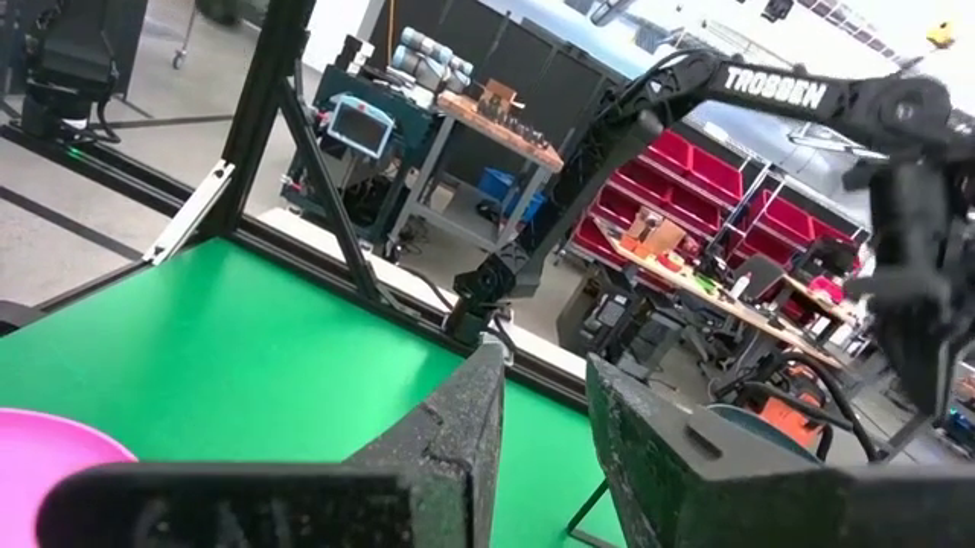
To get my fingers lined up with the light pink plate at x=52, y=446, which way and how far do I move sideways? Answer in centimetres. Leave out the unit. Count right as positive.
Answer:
-28.7
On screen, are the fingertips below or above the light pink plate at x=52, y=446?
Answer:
above
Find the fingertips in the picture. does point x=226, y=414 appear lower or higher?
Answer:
lower
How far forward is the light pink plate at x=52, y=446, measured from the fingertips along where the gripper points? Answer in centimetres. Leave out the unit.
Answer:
15.4
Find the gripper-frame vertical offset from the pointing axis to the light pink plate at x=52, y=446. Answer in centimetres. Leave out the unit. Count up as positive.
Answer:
-15.4
